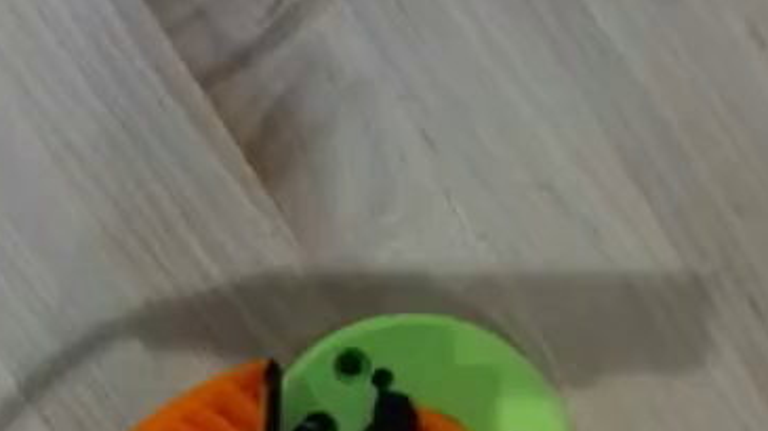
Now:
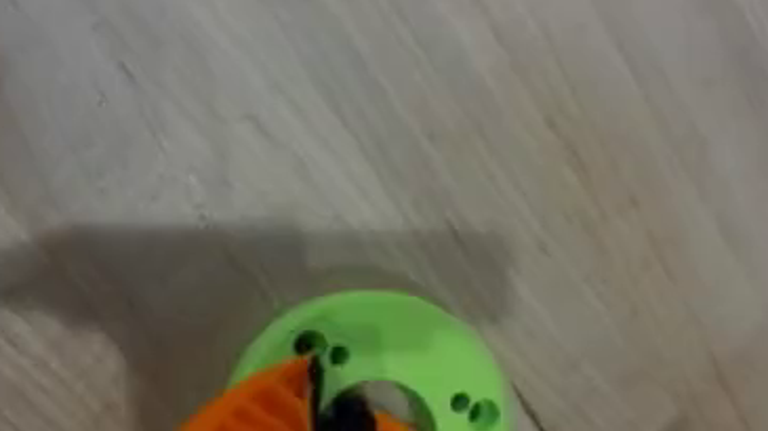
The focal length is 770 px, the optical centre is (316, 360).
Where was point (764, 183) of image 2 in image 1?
out of view
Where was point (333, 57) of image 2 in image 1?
[636, 126]
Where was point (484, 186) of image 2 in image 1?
out of view
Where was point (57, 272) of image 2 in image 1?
hidden
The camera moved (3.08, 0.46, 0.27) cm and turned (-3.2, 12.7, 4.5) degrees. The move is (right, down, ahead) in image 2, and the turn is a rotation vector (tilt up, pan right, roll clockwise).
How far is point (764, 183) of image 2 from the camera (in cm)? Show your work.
Match in image 1: out of view, so can't triangulate
Estimated depth ≈ 26.6 cm
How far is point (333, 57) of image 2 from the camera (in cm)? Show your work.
Match in image 1: (636, 126)
Lens distortion: small
Corrected for the turn = (636, 126) rotated by (3.2, -12.7, -4.5) degrees = (434, 77)
Parallax in x = 434 − 333 = 101 px
Pixels from centre = 434 − 316 = 118 px
Depth = (focal length × move right − pixels from centre × move ahead) / parallax = (770 × 3.08 − 118 × 0.27) / 101 = (2371.6 − 31.86) / 101 = 2339.74 / 101 = 23.2 cm
